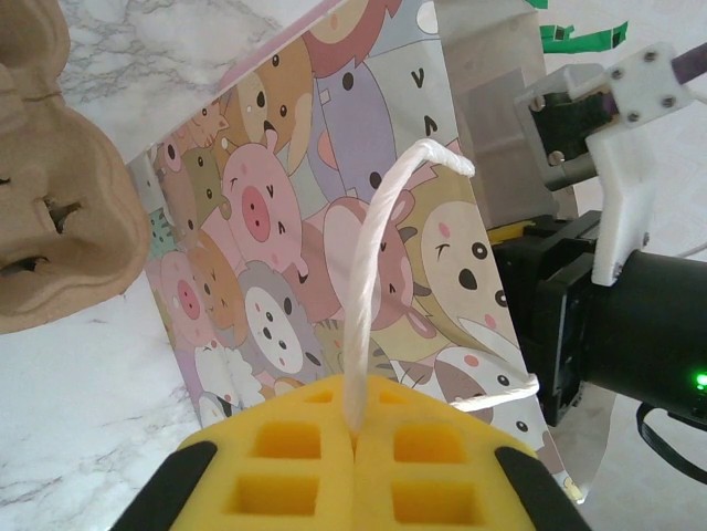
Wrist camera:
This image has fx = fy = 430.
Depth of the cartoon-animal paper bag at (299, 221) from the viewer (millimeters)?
170 mm
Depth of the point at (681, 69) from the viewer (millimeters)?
118 mm
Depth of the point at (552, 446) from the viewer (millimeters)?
146 mm
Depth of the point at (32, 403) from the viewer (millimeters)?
251 mm
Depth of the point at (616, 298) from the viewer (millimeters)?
152 mm
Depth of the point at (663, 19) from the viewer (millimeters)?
433 mm
